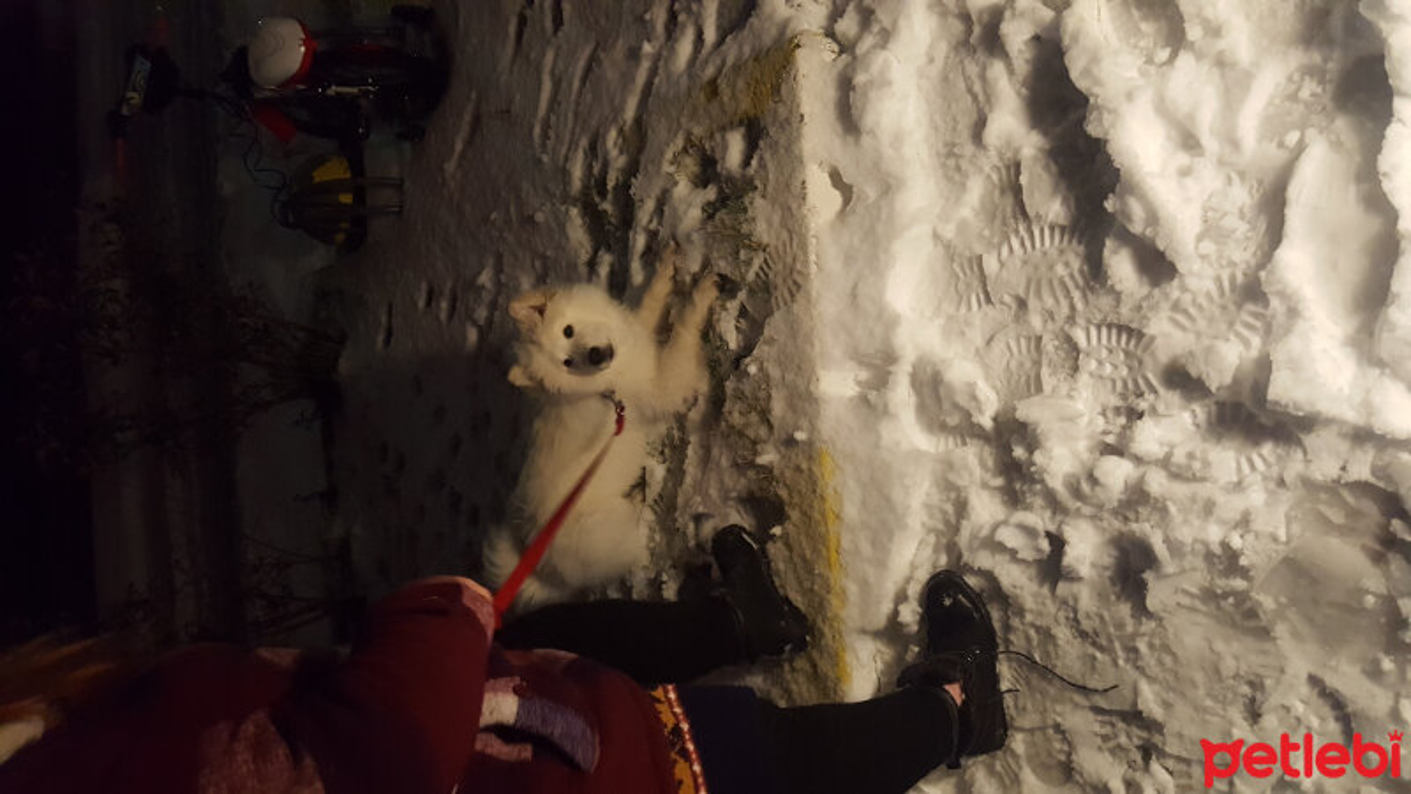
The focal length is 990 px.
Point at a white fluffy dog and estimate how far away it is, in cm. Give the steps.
Location: (581, 422)
Edge pixels: (545, 602), (669, 253)
Span in the image = √((669 − 545)² + (602 − 253)²) = 370 px
True span ≈ 64.6 cm
Distance = focal length × true span ÷ span in the image = 990 × 64.6 ÷ 370 = 172.8 cm
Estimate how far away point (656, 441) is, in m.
1.76
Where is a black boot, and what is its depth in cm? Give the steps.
Location: (962, 662)
Edge pixels: (940, 572), (983, 754)
Span in the image = √((983 − 940)² + (754 − 572)²) = 187 px
True span ≈ 27.2 cm
Distance = focal length × true span ÷ span in the image = 990 × 27.2 ÷ 187 = 144.0 cm
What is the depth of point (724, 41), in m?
1.65
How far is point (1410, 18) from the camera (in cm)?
106.0
